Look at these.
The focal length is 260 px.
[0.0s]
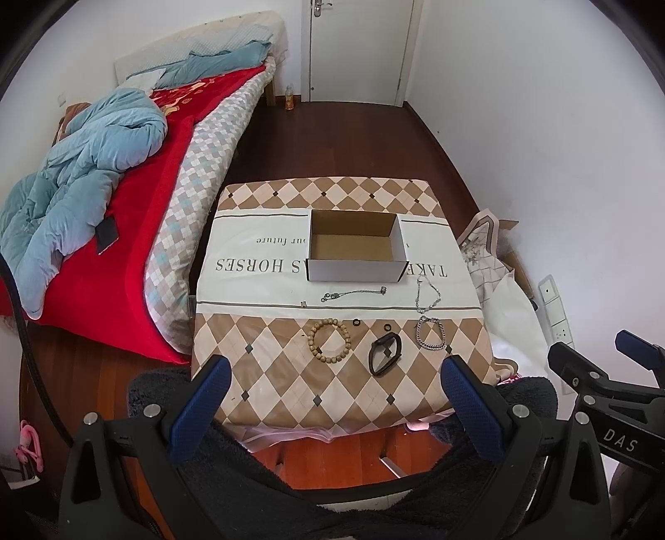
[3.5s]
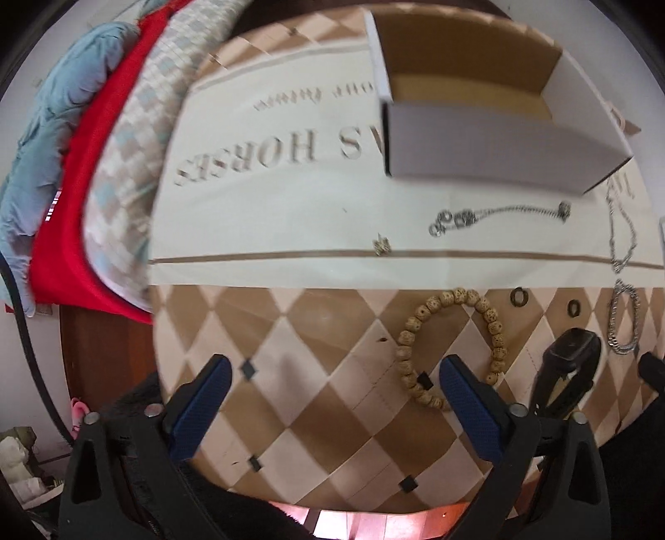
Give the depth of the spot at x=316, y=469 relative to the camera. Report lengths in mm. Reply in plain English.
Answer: The depth is 150 mm.
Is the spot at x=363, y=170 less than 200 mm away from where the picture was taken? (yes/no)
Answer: Yes.
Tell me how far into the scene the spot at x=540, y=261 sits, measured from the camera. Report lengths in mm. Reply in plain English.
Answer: It's 134 mm away.
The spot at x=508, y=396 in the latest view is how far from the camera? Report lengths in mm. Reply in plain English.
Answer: It's about 131 mm away.
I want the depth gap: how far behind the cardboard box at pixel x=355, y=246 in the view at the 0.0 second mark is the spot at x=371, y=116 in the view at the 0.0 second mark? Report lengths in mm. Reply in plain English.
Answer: 1226 mm behind.
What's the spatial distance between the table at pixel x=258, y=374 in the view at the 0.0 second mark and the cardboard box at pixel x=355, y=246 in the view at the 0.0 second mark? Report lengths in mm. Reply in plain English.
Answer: roughly 315 mm
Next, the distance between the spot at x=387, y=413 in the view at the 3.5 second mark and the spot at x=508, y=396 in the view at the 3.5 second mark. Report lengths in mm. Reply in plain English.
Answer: 86 mm or so.
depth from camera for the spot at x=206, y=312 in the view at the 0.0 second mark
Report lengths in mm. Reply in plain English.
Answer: Its depth is about 436 mm.
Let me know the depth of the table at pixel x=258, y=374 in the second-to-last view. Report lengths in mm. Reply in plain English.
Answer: The camera is 390 mm from the table at pixel x=258, y=374 in the second-to-last view.
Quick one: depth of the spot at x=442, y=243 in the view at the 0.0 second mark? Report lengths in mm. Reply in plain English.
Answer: It's 550 mm away.
